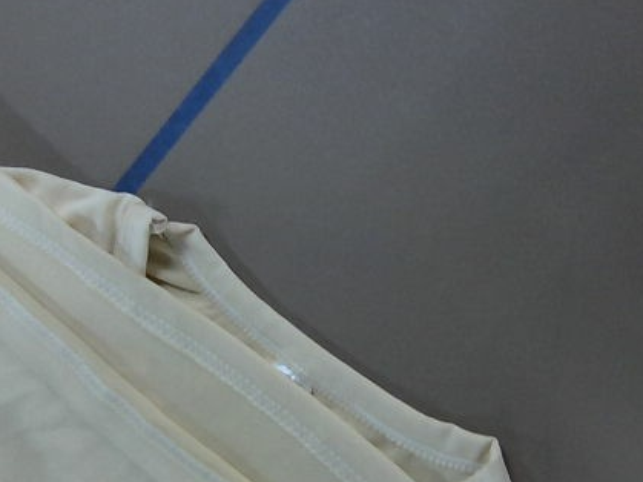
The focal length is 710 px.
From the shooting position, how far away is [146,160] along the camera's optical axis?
0.317 metres

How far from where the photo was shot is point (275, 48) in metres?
0.305

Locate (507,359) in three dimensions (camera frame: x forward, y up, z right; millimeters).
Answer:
(269, -46, 71)

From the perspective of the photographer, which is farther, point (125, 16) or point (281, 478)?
point (125, 16)

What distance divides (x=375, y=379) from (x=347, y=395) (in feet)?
0.042

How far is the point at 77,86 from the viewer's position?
329 mm

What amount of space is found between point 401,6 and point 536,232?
0.106m

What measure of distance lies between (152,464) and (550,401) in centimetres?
17.0

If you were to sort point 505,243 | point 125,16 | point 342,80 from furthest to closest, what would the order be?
point 125,16, point 342,80, point 505,243

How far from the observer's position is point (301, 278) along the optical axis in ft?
0.969

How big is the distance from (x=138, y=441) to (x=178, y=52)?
0.170m

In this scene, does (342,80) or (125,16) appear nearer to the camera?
(342,80)

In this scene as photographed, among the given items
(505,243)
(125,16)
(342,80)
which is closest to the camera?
(505,243)

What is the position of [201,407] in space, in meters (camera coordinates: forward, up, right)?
(0.302, -0.071, -0.051)

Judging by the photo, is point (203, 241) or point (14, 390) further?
point (14, 390)

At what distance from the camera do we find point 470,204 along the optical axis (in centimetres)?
27.8

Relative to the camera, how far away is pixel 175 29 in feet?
1.039

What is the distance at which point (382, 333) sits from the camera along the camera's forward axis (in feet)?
0.931

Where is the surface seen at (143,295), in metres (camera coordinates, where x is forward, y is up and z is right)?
(0.311, -0.024, -0.078)

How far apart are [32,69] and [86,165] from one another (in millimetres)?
53

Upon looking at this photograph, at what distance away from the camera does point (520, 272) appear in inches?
10.63

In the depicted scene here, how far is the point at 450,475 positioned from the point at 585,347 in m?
0.071

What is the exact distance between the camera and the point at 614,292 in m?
0.260
